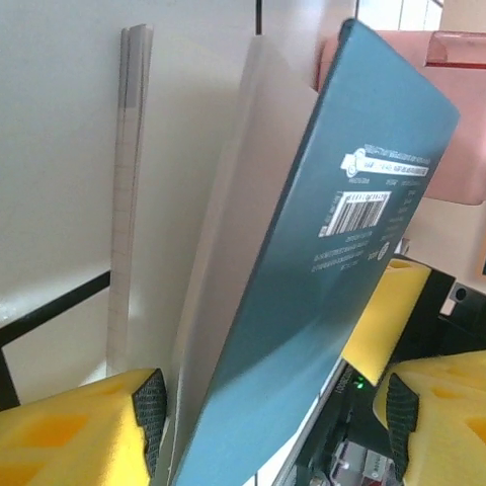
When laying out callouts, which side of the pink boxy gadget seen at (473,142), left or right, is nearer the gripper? Left
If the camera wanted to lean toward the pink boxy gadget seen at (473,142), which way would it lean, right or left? Right
